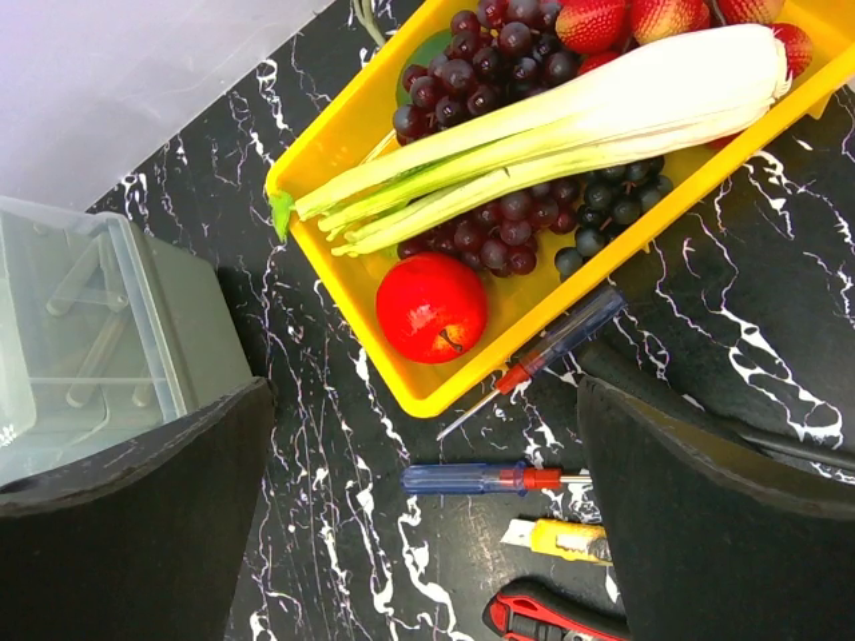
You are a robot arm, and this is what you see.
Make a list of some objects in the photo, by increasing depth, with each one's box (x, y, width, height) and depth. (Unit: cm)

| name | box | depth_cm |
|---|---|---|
| celery stalk | [294, 24, 496, 195] | 25.9 |
| red strawberry | [689, 3, 23, 29] | 27.8 |
| red strawberry | [771, 23, 43, 54] | 28.0 |
| red strawberry | [577, 51, 43, 25] | 30.5 |
| red apple | [375, 252, 113, 111] | 34.1 |
| yellow utility knife | [501, 519, 111, 46] | 34.8 |
| clear plastic container | [0, 198, 250, 287] | 34.9 |
| blue screwdriver | [437, 286, 190, 155] | 35.2 |
| blue screwdriver | [401, 462, 189, 33] | 35.7 |
| yellow plastic bin | [266, 0, 589, 418] | 42.0 |

